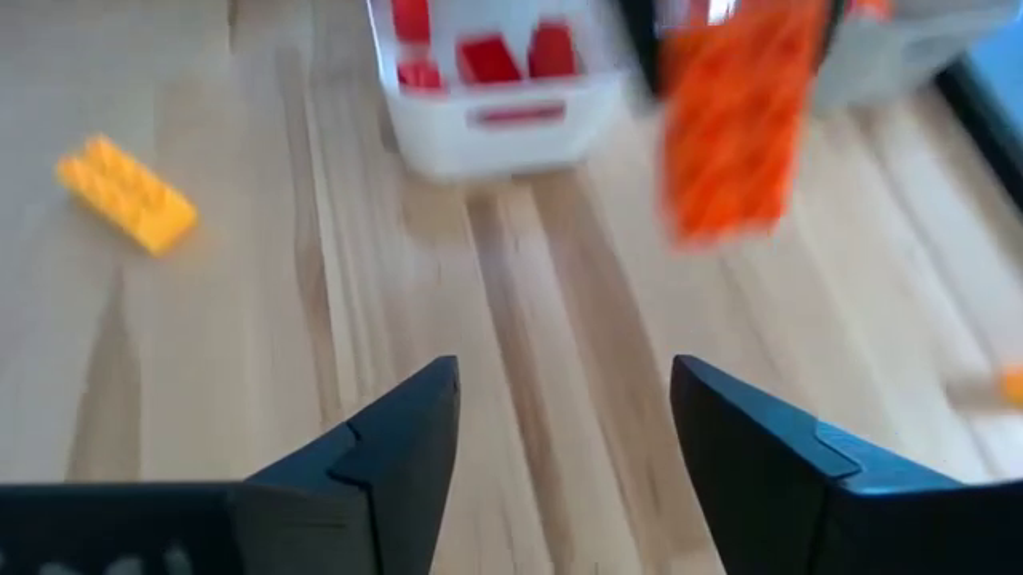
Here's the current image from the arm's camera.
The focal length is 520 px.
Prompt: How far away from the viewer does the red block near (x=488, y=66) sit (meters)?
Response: The depth is 0.337m.

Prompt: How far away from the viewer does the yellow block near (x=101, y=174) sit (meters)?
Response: The depth is 0.276m.

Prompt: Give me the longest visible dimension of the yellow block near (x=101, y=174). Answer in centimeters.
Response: I make the yellow block near (x=101, y=174) about 6.7cm.

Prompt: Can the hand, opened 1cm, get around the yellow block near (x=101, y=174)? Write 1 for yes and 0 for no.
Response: 0

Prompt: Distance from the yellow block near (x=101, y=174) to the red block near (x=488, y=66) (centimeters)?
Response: Roughly 23.0cm in a straight line.

